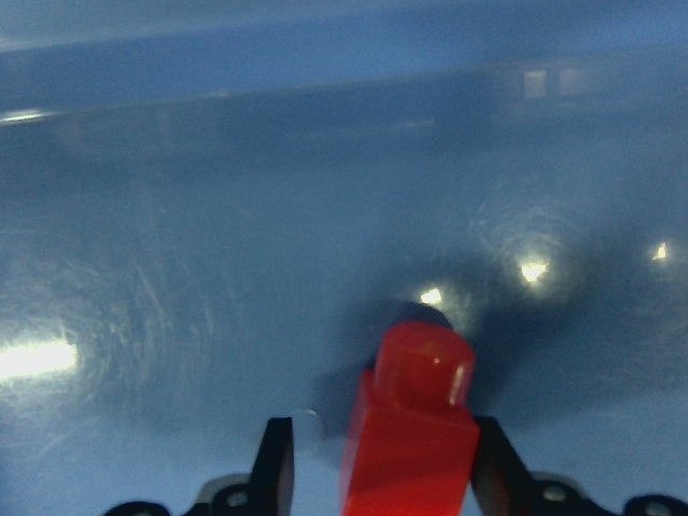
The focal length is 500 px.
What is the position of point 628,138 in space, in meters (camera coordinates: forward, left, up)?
(0.151, -0.086, 0.036)

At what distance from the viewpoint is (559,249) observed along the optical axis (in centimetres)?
15.6

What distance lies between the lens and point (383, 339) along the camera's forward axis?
0.149 metres

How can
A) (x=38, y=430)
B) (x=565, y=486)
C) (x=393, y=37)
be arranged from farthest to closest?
(x=38, y=430) > (x=393, y=37) > (x=565, y=486)

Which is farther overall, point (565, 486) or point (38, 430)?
point (38, 430)

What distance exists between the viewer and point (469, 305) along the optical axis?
0.159 meters

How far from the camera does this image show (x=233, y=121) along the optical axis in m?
0.150

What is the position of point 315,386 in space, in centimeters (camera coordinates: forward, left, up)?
(16.4, 0.9, -4.2)

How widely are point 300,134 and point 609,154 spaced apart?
0.309ft

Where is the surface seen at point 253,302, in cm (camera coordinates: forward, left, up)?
(15.9, 2.9, -1.4)

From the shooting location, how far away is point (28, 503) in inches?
6.71

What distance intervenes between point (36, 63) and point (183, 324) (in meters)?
0.087

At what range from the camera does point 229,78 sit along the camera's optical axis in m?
0.146

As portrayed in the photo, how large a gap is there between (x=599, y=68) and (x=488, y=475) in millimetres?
121

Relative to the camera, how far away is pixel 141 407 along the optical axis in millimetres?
165

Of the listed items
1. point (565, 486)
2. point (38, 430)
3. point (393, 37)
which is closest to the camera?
point (565, 486)

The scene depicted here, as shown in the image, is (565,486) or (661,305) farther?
(661,305)

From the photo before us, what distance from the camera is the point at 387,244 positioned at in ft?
0.513

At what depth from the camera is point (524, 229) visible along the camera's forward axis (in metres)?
0.155

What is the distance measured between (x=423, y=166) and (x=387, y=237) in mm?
24

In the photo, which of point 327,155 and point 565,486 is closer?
point 565,486

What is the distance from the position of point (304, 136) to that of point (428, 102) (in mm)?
38

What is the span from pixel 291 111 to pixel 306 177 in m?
0.020
